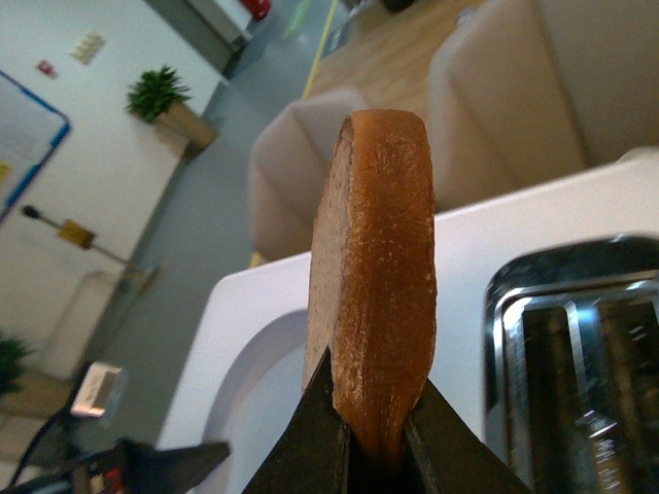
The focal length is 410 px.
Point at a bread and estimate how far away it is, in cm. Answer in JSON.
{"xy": [372, 287], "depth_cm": 7.2}
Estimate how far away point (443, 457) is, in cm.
6.2
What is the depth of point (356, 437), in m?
0.07
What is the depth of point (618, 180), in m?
0.48
